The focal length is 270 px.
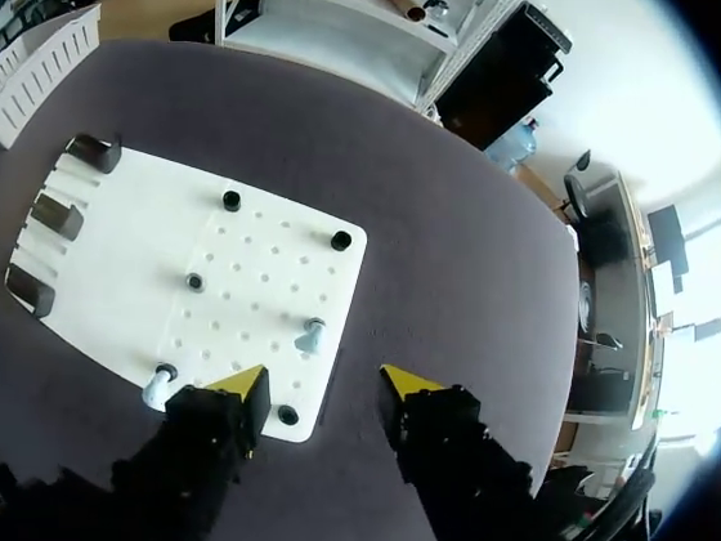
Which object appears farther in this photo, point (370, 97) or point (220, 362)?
point (370, 97)

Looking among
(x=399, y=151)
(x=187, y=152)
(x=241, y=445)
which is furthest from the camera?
(x=399, y=151)

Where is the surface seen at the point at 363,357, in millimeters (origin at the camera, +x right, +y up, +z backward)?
(3, -62, -188)

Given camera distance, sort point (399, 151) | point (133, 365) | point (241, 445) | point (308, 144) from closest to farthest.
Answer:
point (241, 445) → point (133, 365) → point (308, 144) → point (399, 151)

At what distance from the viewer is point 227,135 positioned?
188 millimetres

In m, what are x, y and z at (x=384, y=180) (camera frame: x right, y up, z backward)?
(0.022, 0.079, -0.233)

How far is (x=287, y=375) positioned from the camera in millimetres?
160

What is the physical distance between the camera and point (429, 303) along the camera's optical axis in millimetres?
220

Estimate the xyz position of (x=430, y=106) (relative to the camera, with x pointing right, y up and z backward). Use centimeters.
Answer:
(38.8, 85.3, -120.8)

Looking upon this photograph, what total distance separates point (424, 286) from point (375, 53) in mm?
1641

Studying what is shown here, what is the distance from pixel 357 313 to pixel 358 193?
0.097 meters

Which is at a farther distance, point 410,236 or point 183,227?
point 410,236

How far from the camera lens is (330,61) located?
1089mm

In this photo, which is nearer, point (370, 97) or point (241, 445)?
point (241, 445)

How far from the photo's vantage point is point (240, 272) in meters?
0.164

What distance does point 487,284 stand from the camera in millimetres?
252

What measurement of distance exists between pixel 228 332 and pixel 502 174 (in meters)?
0.362

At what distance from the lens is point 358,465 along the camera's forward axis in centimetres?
16.7

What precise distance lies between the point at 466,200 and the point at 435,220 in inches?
2.29

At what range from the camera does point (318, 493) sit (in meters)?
0.150

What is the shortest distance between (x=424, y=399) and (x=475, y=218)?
0.759 feet

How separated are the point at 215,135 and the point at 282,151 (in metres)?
0.061

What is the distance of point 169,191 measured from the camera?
0.155 m
